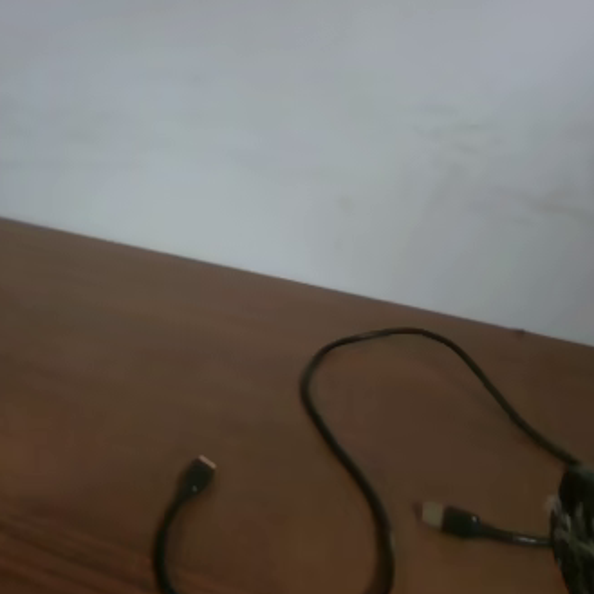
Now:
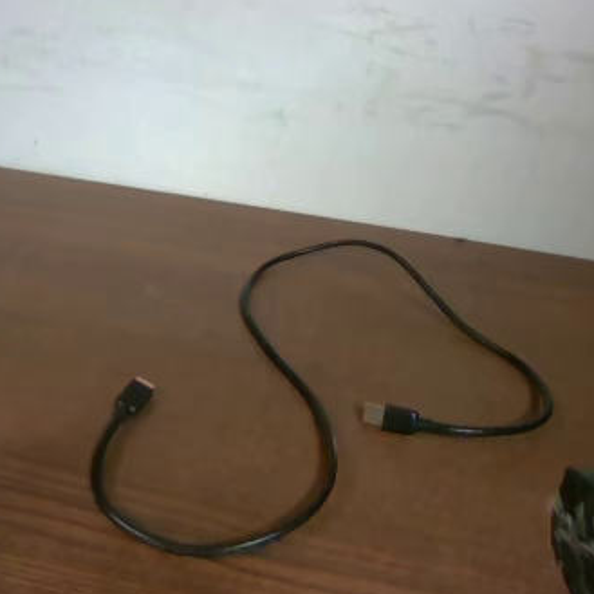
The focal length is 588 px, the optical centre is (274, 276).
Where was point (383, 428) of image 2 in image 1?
[443, 530]
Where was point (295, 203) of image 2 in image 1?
[355, 286]
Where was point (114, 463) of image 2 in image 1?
[175, 543]
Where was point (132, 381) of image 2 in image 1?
[195, 460]
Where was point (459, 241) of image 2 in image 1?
[519, 333]
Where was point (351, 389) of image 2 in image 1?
[409, 484]
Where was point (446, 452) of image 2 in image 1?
[508, 561]
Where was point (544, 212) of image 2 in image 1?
out of view
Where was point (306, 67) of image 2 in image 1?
[373, 159]
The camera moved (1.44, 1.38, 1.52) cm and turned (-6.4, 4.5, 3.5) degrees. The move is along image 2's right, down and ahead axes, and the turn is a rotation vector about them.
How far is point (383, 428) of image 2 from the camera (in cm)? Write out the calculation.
Same point in image 1: (443, 530)
Lens distortion: small
With the camera's turn undone = (443, 530) rotated by (6.4, -4.5, -3.5) degrees = (401, 443)
Parallax in x = 401 - 383 = 18 px
Pixels from centre = 401 - 274 = 127 px
Depth = (focal length · move right - pixels from centre · move ahead) / parallax = (588 · 1.44 - 127 · 1.52) / 18 = (846.72 - 193.04) / 18 = 653.68 / 18 = 36.3 cm
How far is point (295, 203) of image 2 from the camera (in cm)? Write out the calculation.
Same point in image 1: (355, 286)
Lens distortion: small
With the camera's turn undone = (355, 286) rotated by (6.4, -4.5, -3.5) degrees = (307, 217)
Parallax in y = 217 - 203 = 14 px
Pixels from centre = 217 - 276 = -59 px
Depth = (focal length · move down - pixels from centre · move ahead) / parallax = (588 · 1.38 - (-59) · 1.52) / 14 = (811.44 - (-89.68)) / 14 = 901.12 / 14 = 64.4 cm
